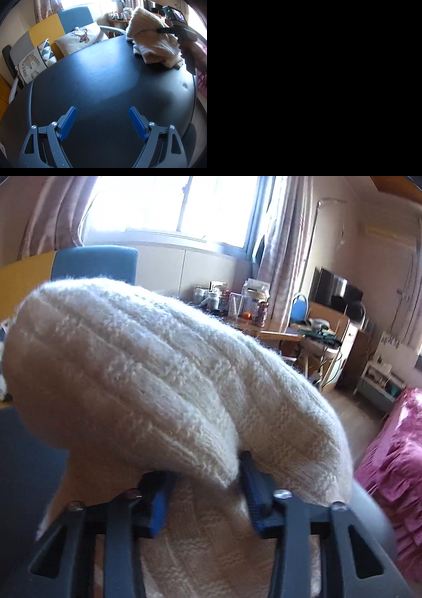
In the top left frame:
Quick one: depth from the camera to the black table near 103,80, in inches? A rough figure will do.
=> 9
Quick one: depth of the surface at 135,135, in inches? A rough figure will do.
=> 5
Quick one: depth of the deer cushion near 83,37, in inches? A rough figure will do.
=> 25
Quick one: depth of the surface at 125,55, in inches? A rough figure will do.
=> 11
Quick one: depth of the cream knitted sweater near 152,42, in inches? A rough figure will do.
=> 8
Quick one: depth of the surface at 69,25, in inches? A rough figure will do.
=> 25
